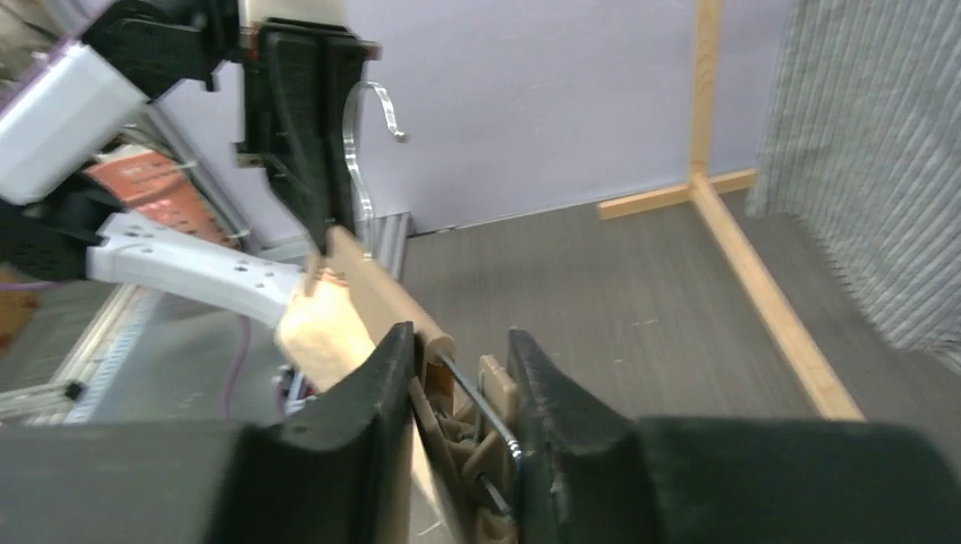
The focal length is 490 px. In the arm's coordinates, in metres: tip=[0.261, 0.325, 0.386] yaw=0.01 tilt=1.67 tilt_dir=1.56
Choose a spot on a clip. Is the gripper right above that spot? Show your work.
Clip: at (496, 398)
Where the gripper would land: below the picture
Gap right in the picture ≈ 0.012 m
Gap up in the picture ≈ -0.031 m (as if seen from straight overhead; perspective puts the point's pixel above the landing spot)
Picture right, in the arm's axes = (cos(yaw), sin(yaw)) = (cos(0.01), sin(0.01)) = (1.000, 0.010)
Picture up, in the arm's axes = (-sin(yaw), cos(yaw)) = (-0.010, 1.000)
Move = gap right × picture right + gap up × picture up = 0.012 × (1.000, 0.010) + (-0.031) × (-0.010, 1.000) = (0.012, -0.031) m
Target = tip + move = (0.261, 0.325) + (0.012, -0.031) = (0.273, 0.294) m
Distance to move = √(0.012² + (-0.031)²) = 0.033 m
Lined up (within 0.02 m)? 0.033 ≥ 0.02, so no
